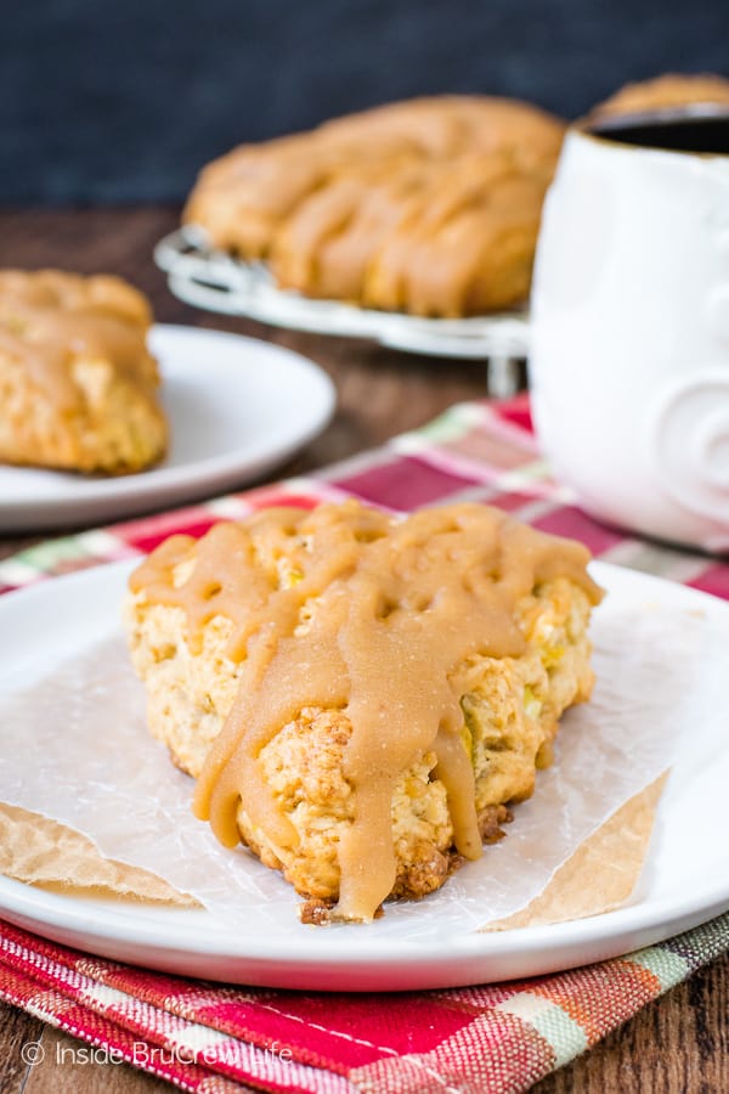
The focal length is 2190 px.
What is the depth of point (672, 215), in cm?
51.8
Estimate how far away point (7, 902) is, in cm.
40.7
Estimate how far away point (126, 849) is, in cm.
43.1
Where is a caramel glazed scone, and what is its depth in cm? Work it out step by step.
Location: (362, 684)
Edge pixels: (151, 710), (588, 659)
Size in pixels = sqrt((588 - 151)^2 + (710 - 659)^2) = 440 px
Actual size ≈ 8.8 cm
Depth = focal length * actual size / size in pixels = 2190 * 8.8 / 440 = 43.8 cm
